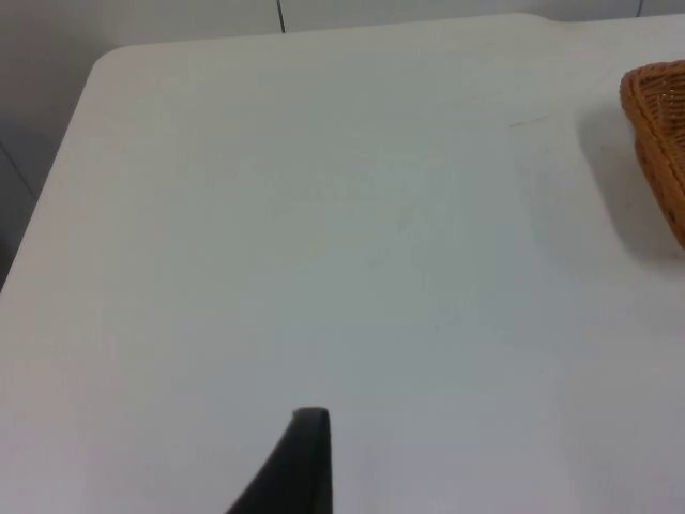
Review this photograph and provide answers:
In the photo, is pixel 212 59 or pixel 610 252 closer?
pixel 610 252

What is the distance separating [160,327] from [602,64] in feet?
1.68

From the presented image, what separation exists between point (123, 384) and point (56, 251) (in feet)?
0.53

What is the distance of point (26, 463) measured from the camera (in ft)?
1.39

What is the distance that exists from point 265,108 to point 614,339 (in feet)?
1.32

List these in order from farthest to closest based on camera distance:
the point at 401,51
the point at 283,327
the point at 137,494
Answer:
1. the point at 401,51
2. the point at 283,327
3. the point at 137,494

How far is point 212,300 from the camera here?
0.50 metres

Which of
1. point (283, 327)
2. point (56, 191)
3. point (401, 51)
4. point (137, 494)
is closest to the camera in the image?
point (137, 494)

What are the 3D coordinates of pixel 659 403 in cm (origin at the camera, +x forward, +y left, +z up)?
(42.2, -20.0, -8.6)

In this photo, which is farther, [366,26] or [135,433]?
[366,26]

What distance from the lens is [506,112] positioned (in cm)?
63.6

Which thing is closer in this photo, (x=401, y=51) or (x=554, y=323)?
(x=554, y=323)

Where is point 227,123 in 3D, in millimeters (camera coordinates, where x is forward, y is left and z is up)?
(658, 119, 145)

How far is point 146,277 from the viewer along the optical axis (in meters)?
0.52

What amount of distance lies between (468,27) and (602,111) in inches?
7.97

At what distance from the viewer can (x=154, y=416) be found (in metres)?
0.44

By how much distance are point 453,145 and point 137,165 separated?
0.30 m

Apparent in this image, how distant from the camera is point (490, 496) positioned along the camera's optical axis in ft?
1.28

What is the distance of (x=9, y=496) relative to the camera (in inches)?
16.06

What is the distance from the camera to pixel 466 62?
0.70 metres

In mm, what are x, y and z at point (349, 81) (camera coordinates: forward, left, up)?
(693, -3, 197)

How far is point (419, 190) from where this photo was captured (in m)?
0.57

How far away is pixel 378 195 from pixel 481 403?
216 millimetres
